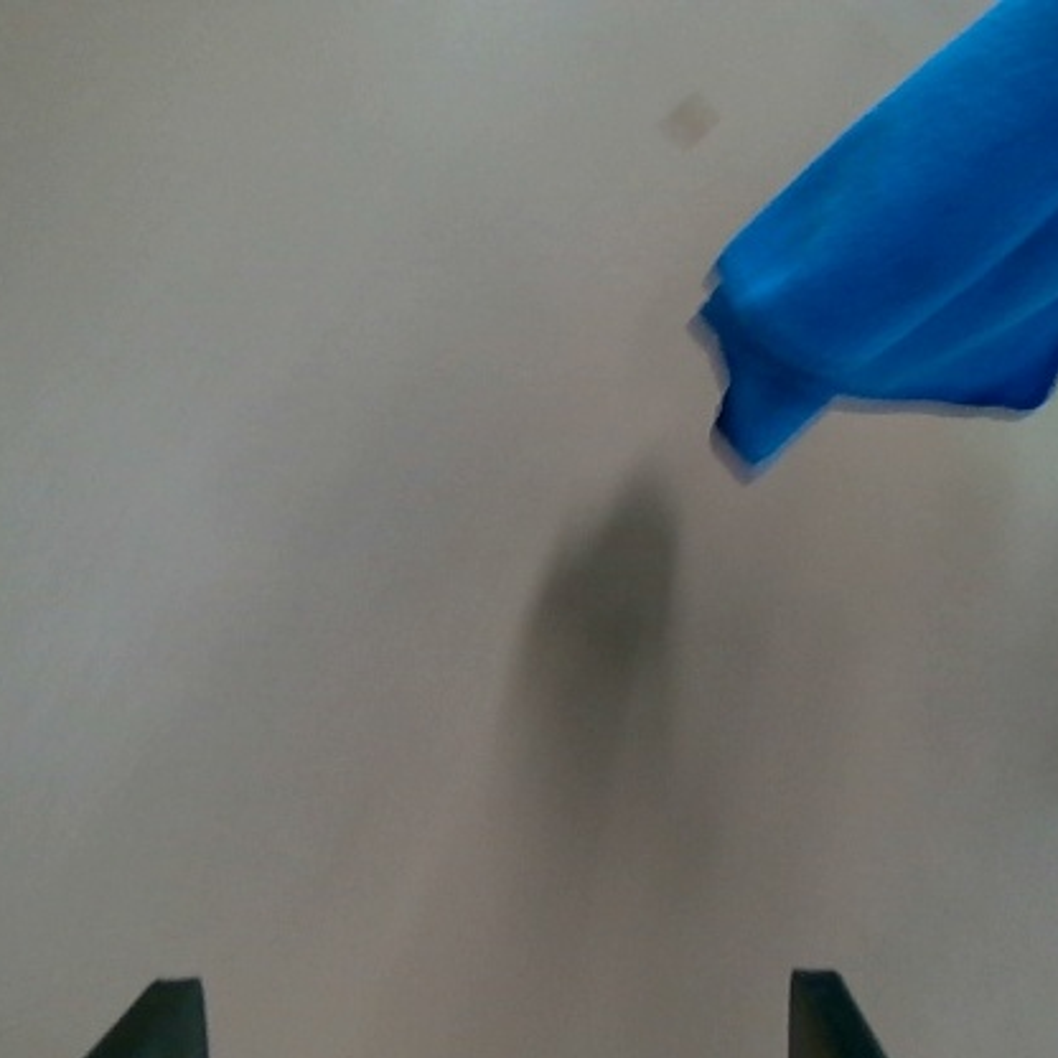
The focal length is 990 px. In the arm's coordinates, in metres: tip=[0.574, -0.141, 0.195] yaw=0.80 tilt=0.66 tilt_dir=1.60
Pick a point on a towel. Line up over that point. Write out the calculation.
Towel: at (939, 260)
Spot straight below the gripper: (253, 1000)
Error right in the picture ≈ 0.157 m
Error up in the picture ≈ 0.221 m
Picture right, in the arm's axes = (cos(yaw), sin(yaw)) = (cos(0.80), sin(0.80)) = (0.697, 0.717)
Picture up, in the arm's axes = (-sin(yaw), cos(yaw)) = (-0.717, 0.697)
Move = error right · picture right + error up · picture up = 0.157 · (0.697, 0.717) + 0.221 · (-0.717, 0.697) = (-0.049, 0.267) m
Goal = tip + move = (0.574, -0.141) + (-0.049, 0.267) = (0.525, 0.126) m
Length of the move = √((-0.049)² + 0.267²) = 0.271 m
Lined up before moving (within 0.02 m)? 0.271 ≥ 0.02, so no
